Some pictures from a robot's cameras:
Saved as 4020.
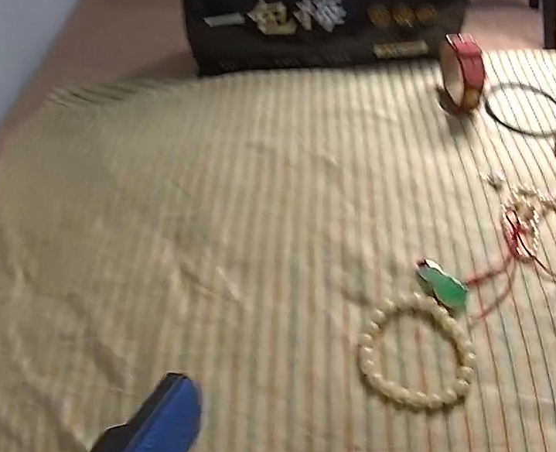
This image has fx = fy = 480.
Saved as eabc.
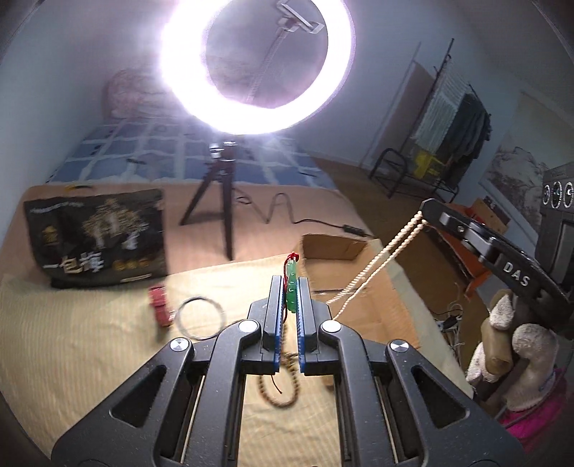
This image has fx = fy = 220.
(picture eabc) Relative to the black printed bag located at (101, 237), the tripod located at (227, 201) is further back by 13.4 centimetres.
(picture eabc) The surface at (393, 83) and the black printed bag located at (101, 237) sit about 225.2 centimetres from each other.
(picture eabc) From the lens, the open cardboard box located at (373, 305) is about 39.5 centimetres away.
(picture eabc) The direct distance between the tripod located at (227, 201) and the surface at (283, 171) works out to 43.5 centimetres.
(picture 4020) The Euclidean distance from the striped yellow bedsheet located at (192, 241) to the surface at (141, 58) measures 24.8 centimetres.
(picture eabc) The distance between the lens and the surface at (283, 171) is 74.8 centimetres.
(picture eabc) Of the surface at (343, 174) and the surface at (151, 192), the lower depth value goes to the surface at (151, 192).
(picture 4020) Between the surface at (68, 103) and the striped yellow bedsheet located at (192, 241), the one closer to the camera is the striped yellow bedsheet located at (192, 241).
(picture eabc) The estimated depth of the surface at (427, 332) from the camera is 38.4 centimetres.
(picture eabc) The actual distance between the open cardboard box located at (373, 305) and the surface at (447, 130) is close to 213.8 centimetres.
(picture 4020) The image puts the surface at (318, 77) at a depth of 37.9 centimetres.
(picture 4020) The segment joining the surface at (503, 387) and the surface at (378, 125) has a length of 20.4 centimetres.
